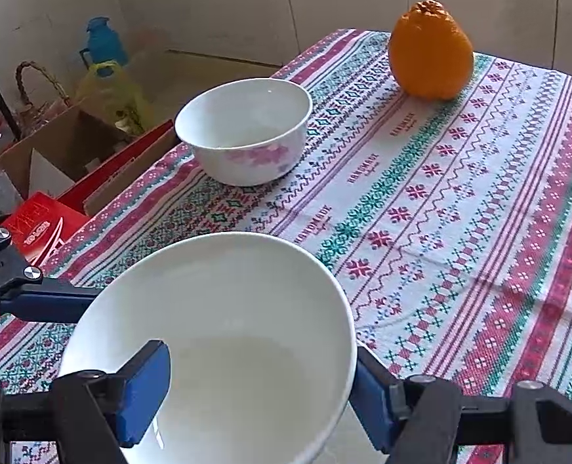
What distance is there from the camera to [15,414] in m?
0.08

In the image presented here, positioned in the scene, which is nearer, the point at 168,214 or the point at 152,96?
the point at 168,214

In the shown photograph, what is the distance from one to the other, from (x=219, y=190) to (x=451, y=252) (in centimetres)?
18.5

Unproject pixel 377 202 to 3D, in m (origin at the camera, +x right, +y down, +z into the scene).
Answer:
(0.066, -0.022, 0.350)

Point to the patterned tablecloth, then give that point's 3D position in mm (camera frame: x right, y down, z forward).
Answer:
(471, 218), at (129, -10, 323)

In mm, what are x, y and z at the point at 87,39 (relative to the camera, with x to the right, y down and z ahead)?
(-735, -729, 1628)

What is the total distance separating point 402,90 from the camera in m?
0.45

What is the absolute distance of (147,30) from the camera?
1734 mm

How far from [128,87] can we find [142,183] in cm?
98.0

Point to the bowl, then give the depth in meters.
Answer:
(222, 349), 0.173 meters

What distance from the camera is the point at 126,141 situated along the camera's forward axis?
1.00 m

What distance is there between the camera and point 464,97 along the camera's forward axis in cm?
42.6

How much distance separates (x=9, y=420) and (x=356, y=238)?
0.884 ft

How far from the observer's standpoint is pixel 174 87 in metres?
1.72

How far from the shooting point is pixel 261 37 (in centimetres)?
143.2

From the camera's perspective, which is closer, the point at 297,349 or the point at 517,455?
the point at 517,455

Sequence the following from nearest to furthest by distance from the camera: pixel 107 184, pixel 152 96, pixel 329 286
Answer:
pixel 329 286 < pixel 107 184 < pixel 152 96

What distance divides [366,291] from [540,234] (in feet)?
0.43

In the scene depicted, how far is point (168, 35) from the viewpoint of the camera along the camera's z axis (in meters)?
1.69
